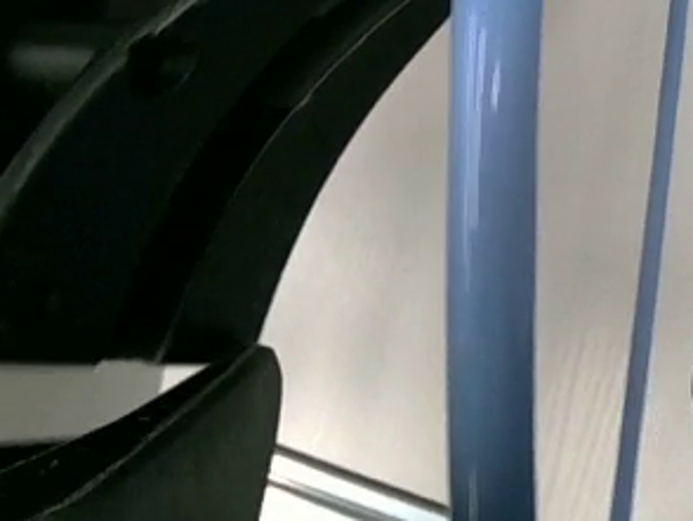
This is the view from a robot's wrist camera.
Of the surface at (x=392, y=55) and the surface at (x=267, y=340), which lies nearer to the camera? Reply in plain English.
I'd say the surface at (x=392, y=55).
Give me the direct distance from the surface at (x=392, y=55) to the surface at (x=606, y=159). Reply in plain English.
Around 377 millimeters.
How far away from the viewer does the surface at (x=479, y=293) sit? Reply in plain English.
It's 99 millimeters away.
